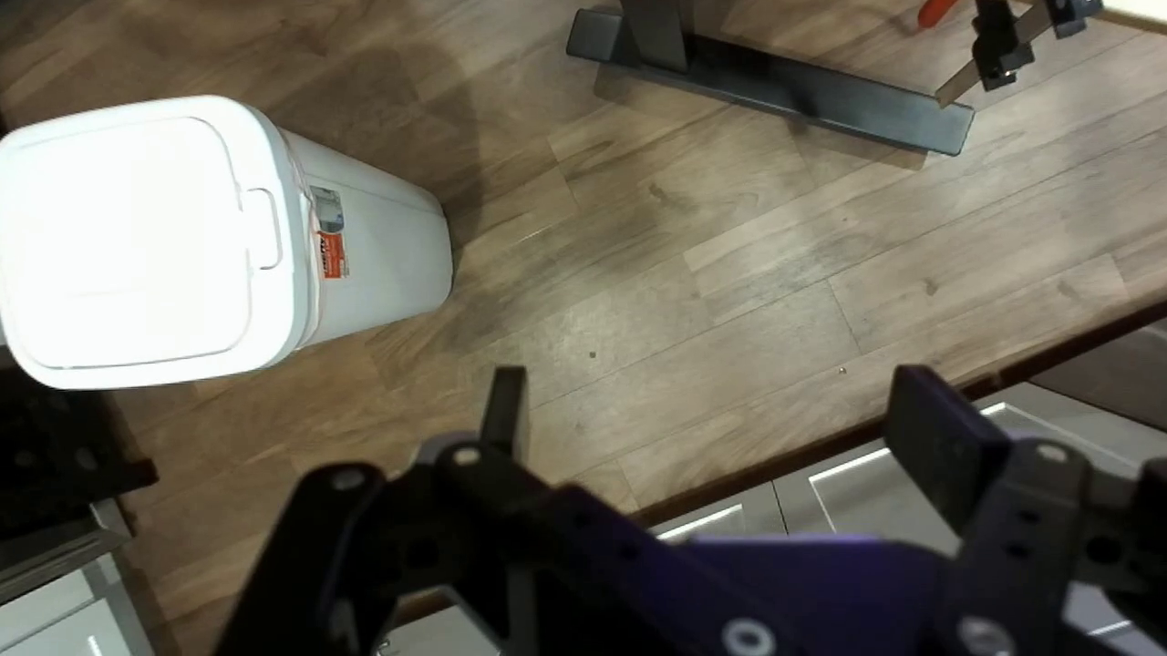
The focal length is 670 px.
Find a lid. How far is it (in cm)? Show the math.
Pixel: (156, 283)
Edges: (139, 104), (162, 383)
Span in the image = √((162 − 139)² + (383 − 104)²) = 280 px
True span ≈ 32.0 cm
Distance from the camera = focal length × true span ÷ span in the image = 670 × 32.0 ÷ 280 = 76.6 cm
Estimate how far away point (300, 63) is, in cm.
133.5
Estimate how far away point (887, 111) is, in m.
1.089
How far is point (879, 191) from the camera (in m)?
1.146
